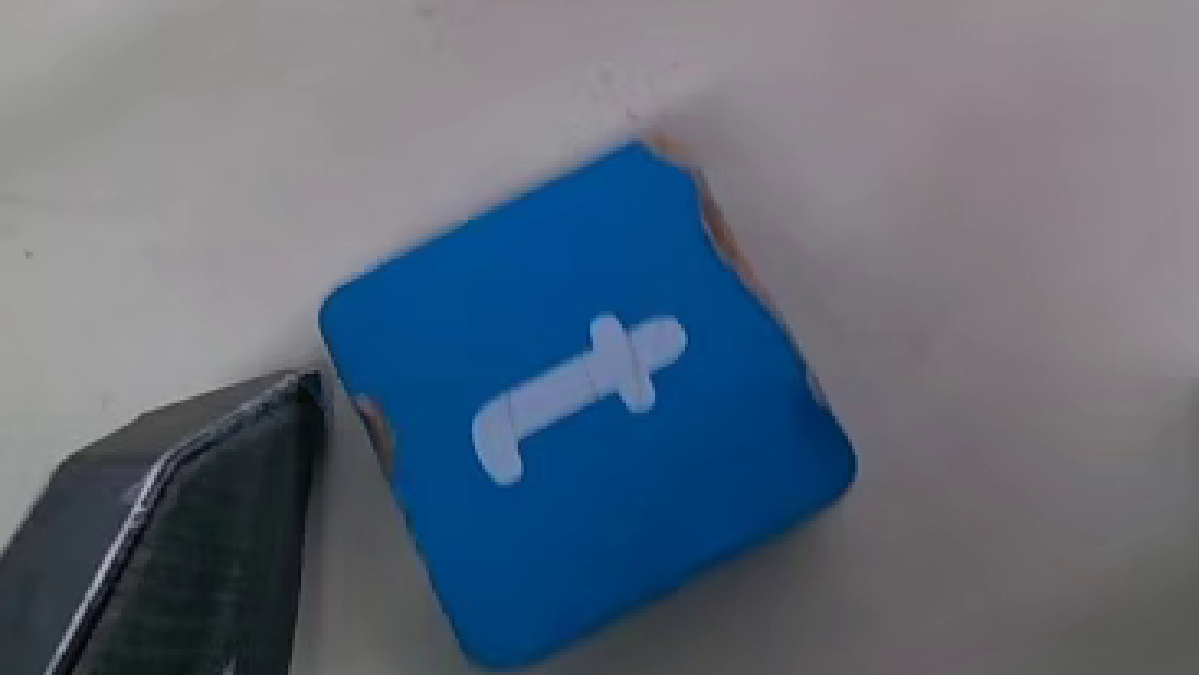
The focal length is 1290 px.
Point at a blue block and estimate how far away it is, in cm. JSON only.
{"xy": [601, 421], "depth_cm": 9.3}
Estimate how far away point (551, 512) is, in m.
0.091
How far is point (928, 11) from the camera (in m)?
0.113
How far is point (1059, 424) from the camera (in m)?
0.102
